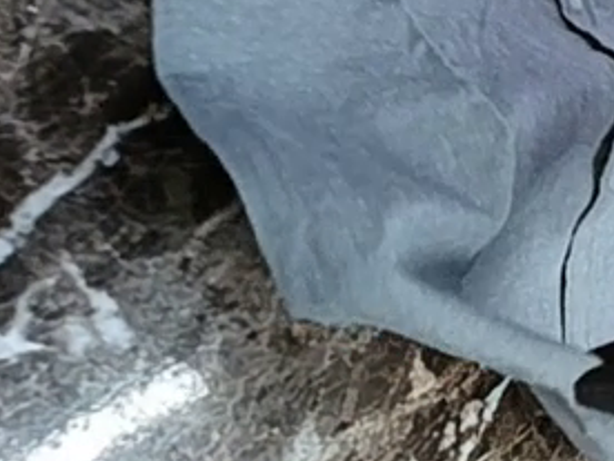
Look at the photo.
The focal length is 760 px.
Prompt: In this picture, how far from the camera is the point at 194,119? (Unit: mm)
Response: 183 mm

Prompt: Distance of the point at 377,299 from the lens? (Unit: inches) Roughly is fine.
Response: 7 in

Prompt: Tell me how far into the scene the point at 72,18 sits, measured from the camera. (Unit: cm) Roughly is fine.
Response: 17 cm

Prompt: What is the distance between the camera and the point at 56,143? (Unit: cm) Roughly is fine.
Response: 16 cm

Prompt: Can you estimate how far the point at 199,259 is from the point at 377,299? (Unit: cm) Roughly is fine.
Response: 5 cm

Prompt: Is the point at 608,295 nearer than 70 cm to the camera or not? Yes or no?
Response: yes

